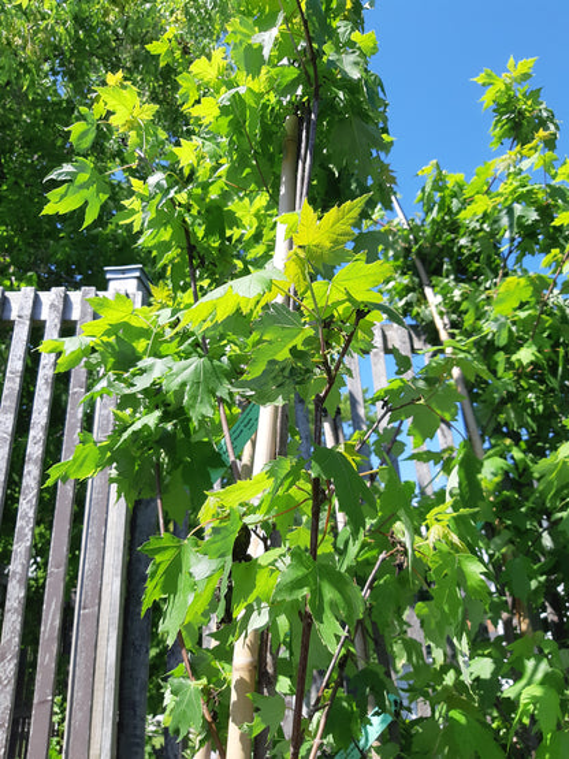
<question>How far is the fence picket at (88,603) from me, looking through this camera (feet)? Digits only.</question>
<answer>7.0</answer>
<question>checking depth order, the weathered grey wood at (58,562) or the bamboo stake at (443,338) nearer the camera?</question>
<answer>weathered grey wood</answer>
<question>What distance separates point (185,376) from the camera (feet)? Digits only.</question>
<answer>4.9</answer>
